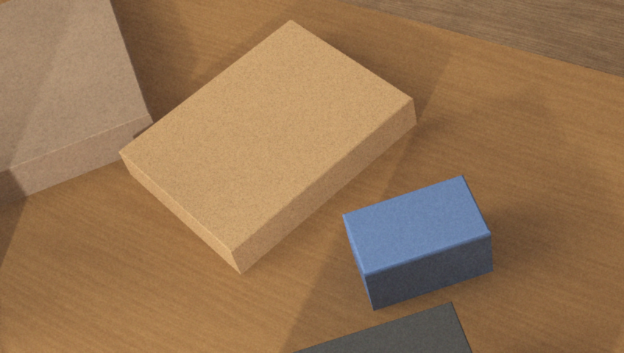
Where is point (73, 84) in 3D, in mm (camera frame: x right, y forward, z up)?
(-185, 753, 72)

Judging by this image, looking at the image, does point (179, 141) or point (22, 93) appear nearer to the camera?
point (179, 141)

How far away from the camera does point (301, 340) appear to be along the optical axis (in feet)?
2.03

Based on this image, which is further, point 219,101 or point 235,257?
point 219,101

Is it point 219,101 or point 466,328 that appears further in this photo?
point 219,101

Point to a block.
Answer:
(419,242)

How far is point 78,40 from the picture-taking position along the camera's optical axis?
783 millimetres

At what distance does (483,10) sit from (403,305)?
4.598 feet

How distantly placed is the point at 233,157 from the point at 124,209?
9.5 cm

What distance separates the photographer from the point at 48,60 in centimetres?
77.5

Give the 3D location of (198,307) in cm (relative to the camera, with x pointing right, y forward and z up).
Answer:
(-7.6, 64.9, -8.8)

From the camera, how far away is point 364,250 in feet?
1.95

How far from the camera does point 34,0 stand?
0.82 metres

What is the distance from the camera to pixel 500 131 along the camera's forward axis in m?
0.69

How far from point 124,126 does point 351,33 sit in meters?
0.20

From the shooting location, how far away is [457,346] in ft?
1.70

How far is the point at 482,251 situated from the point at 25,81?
38.9cm

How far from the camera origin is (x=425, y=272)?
1.980 ft
